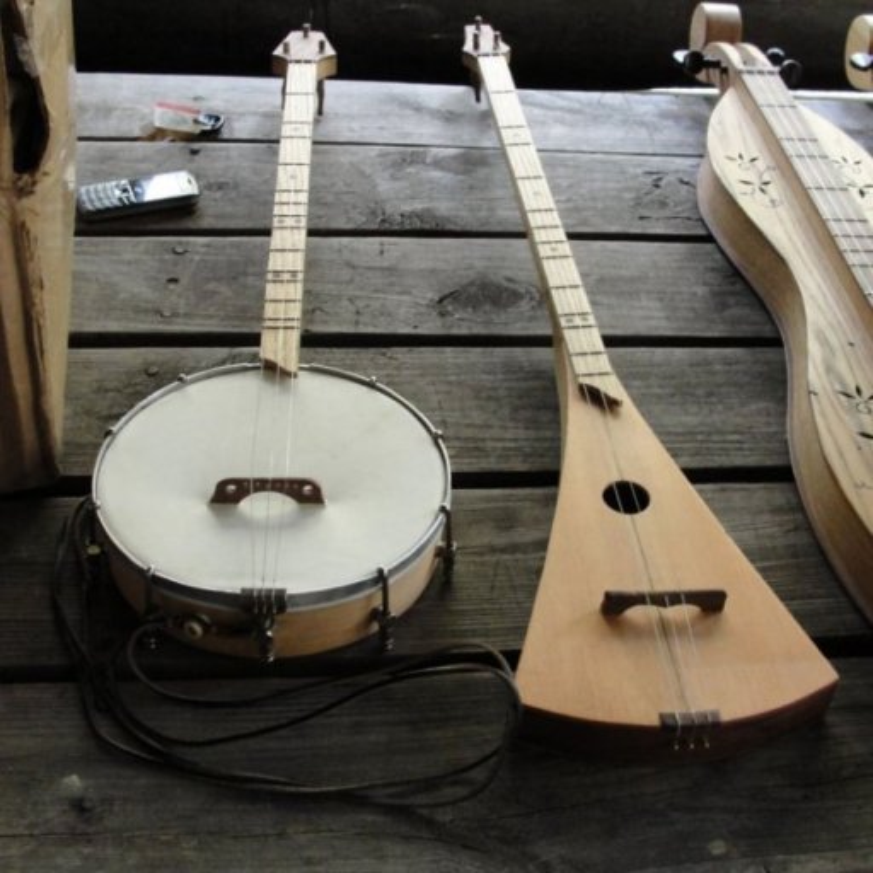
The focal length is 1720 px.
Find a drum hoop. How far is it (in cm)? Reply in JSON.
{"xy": [292, 597], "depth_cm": 129.7}
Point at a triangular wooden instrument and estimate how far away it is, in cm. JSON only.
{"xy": [633, 544], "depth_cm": 140.6}
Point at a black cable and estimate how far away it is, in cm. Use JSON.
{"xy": [348, 689], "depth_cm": 136.6}
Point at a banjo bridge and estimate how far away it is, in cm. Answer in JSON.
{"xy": [664, 601], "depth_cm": 136.0}
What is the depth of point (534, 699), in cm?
130.4
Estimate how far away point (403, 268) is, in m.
1.782
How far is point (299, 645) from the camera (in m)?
1.346
